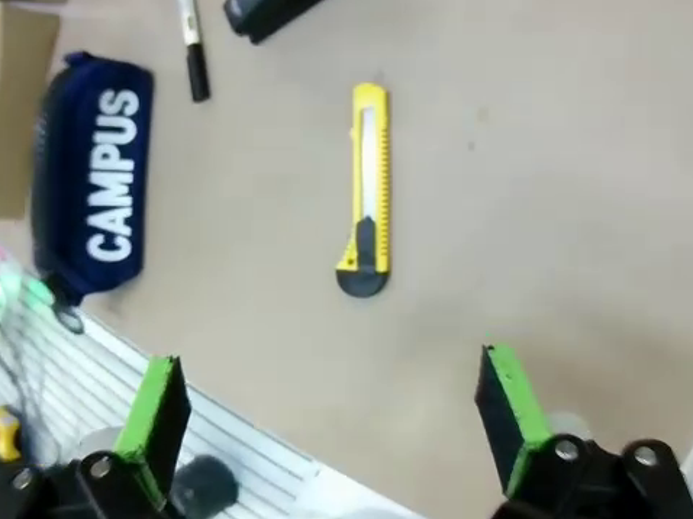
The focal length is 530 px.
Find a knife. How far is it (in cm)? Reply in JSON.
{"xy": [368, 183], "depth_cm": 35.9}
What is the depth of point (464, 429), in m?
0.336
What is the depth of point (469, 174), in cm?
32.8
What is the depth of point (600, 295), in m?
0.291
